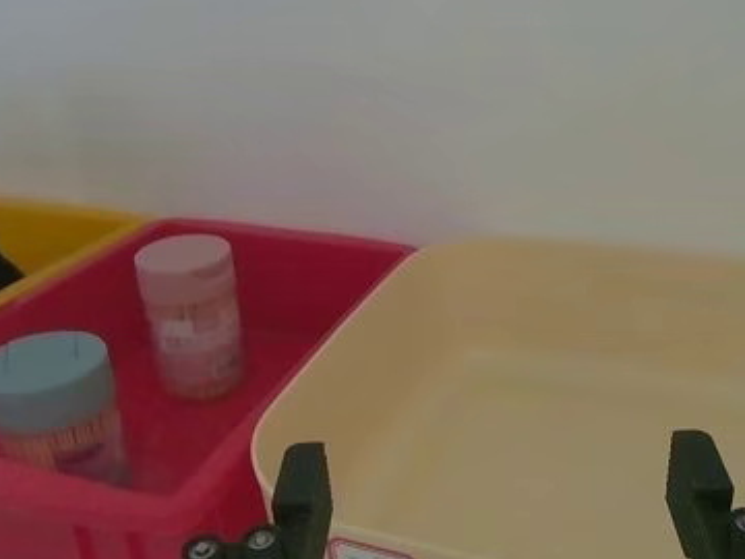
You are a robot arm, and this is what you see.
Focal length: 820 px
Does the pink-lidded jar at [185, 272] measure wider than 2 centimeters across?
Yes.
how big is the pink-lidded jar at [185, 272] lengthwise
8.9 centimeters.
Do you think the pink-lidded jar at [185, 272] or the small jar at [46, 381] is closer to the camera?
The small jar.
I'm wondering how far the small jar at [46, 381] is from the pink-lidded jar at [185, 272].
11.0 centimeters.
